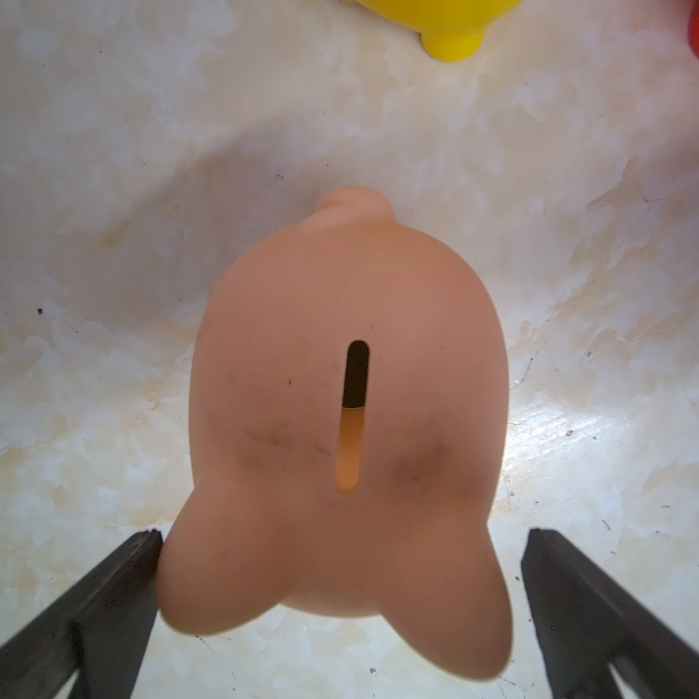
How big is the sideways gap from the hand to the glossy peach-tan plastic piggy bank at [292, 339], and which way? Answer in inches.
0.4in to the left.
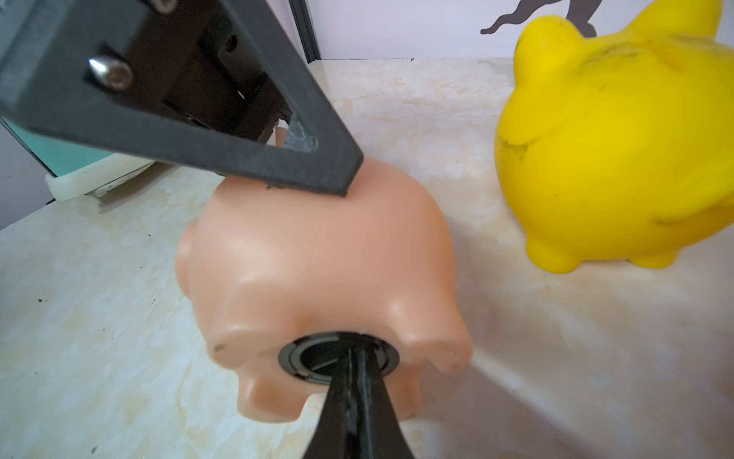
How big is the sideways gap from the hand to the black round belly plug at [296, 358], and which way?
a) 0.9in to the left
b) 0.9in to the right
a) 0.9in to the left
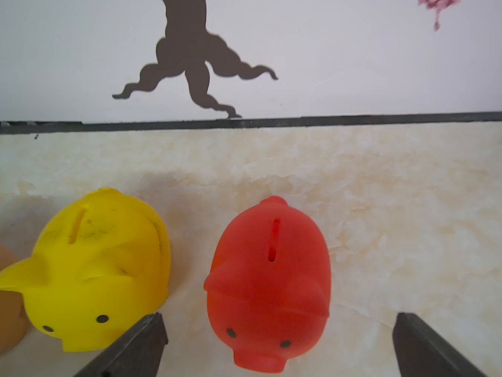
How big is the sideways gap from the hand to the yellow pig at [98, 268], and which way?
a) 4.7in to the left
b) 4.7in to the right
a) 4.7in to the left
